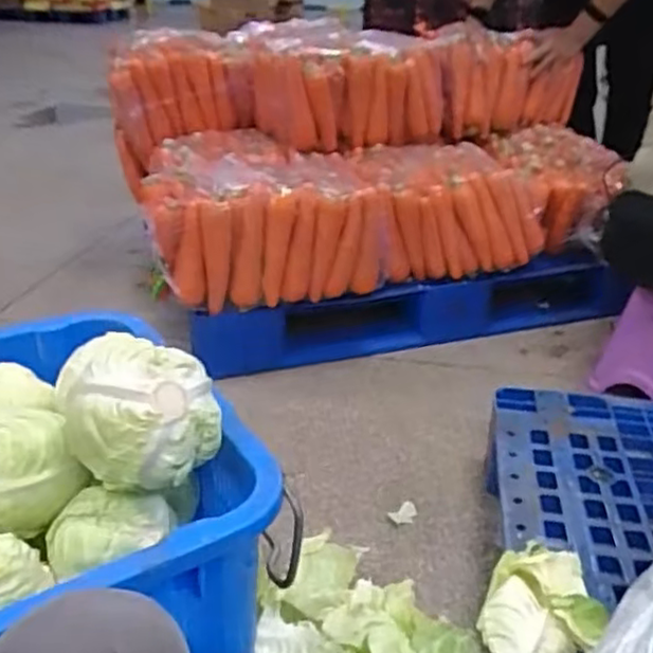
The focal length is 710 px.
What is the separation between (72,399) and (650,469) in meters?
0.813

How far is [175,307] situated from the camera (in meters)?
1.458

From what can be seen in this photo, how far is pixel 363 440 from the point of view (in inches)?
51.28

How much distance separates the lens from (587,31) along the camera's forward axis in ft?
6.116

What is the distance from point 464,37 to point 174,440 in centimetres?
147.1

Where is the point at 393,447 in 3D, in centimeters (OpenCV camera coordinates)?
(12.0, 21.7, 127.9)

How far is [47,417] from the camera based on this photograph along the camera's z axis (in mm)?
705

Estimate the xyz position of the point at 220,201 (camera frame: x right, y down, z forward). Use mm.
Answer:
(-198, -234, 1349)

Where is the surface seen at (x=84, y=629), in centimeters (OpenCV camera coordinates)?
(-12.1, 15.1, 35.9)

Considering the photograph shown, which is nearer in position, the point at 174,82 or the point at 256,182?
the point at 256,182

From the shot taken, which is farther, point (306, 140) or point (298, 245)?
point (306, 140)

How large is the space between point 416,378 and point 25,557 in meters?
0.986

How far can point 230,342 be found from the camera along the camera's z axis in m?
1.486

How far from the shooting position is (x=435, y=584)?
100.2 cm

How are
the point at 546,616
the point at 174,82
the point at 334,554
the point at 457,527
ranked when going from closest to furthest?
the point at 546,616
the point at 334,554
the point at 457,527
the point at 174,82

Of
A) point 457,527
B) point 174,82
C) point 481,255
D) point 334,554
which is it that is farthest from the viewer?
point 174,82

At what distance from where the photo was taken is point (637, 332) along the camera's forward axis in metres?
1.397

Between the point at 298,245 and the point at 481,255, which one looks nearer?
the point at 298,245

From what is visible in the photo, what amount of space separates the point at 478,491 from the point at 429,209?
0.619 m

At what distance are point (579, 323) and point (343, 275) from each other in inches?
26.16

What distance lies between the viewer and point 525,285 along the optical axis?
5.717 ft

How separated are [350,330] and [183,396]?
937mm

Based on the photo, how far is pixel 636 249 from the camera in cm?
135.3
